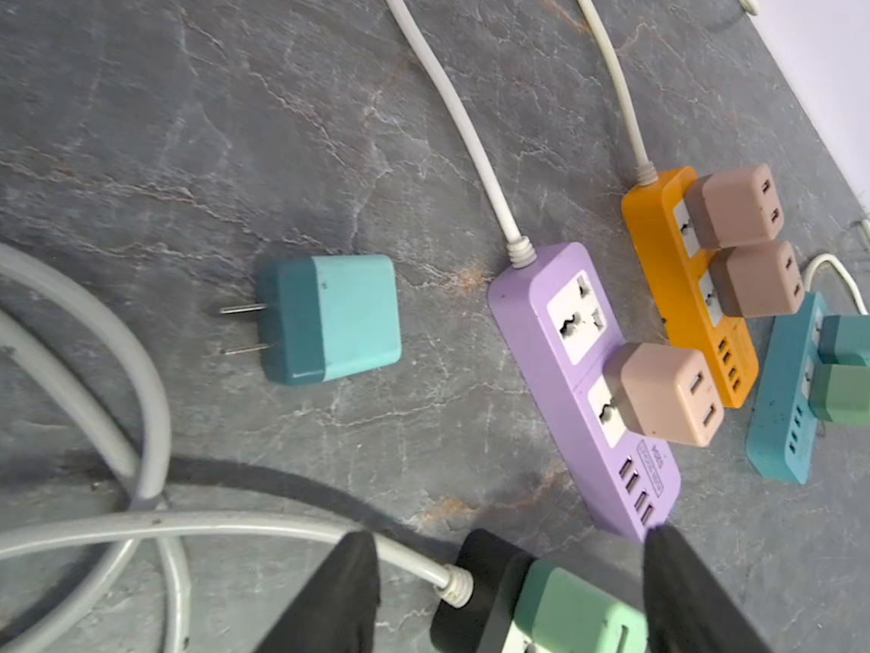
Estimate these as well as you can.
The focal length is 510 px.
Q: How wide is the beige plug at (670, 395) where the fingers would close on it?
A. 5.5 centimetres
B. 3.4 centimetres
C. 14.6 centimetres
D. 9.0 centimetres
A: A
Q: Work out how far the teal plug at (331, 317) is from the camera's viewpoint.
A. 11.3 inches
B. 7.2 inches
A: B
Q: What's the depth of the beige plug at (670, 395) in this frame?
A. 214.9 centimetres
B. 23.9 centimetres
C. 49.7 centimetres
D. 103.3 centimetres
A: B
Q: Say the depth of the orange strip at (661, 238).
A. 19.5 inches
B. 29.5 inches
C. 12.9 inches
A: C
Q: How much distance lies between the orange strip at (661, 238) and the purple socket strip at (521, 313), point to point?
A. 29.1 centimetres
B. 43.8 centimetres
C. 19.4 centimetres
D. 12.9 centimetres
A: D
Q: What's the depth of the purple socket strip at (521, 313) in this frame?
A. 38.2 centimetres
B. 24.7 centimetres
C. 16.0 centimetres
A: B
